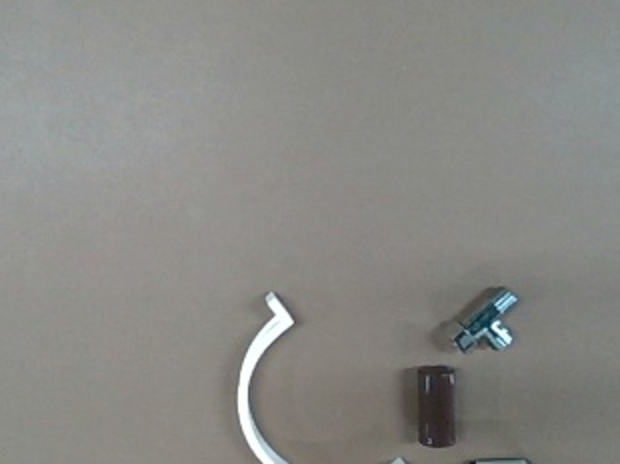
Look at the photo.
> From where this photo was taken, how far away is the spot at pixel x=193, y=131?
61.6 centimetres
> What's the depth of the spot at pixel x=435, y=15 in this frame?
62.0 centimetres
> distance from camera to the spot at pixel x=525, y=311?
63.7 centimetres
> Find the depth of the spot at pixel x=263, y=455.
61.5 centimetres
